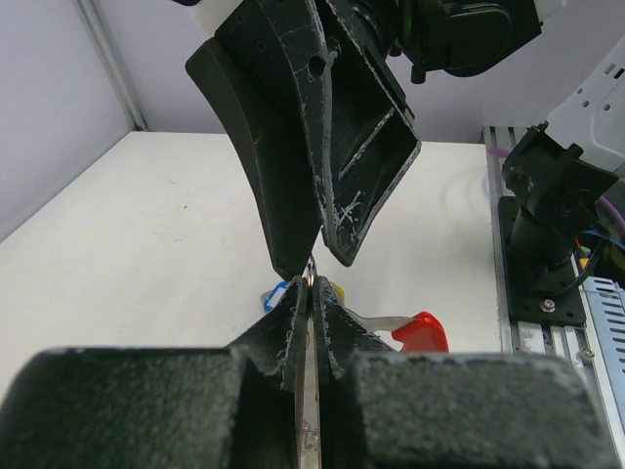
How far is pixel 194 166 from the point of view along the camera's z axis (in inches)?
26.50

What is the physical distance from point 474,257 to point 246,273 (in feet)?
0.907

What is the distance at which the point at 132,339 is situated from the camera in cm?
42.4

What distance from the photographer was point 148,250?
0.528m

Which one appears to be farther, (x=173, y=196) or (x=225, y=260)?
(x=173, y=196)

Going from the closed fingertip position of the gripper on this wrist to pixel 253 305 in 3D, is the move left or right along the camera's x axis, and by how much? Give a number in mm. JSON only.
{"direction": "left", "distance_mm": 68}

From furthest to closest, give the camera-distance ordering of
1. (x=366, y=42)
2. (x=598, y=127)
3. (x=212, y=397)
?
(x=598, y=127) → (x=366, y=42) → (x=212, y=397)

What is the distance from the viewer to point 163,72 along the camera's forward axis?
2.503 feet

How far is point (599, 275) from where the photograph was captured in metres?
0.427

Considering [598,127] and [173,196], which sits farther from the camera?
[173,196]

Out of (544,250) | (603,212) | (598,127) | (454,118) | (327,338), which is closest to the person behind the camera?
(327,338)

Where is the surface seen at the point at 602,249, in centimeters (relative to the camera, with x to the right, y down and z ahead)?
(33.1, 1.3, 43.3)

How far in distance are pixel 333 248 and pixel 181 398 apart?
4.74 inches

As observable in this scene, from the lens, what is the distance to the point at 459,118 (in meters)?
0.674

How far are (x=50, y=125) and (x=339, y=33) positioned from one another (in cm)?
69.5

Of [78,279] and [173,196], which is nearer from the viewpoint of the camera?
[78,279]

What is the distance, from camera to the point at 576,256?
441 mm

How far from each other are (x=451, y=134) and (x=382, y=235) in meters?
0.317

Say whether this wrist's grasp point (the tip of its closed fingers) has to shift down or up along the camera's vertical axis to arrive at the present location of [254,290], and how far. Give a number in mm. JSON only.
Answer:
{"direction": "down", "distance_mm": 44}

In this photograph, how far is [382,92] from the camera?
17.7 cm

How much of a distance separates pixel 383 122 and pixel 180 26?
2.174 ft

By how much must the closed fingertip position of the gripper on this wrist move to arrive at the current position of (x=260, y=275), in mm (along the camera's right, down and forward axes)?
(-65, 27, 323)

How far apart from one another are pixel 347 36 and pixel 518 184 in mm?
290

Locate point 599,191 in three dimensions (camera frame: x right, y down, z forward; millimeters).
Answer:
(261, -43, 345)

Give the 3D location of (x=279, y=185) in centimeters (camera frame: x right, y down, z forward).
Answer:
(-1.6, -2.5, 18.0)

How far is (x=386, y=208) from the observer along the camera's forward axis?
53.7 cm

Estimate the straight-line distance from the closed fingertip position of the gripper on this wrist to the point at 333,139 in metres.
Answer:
0.063
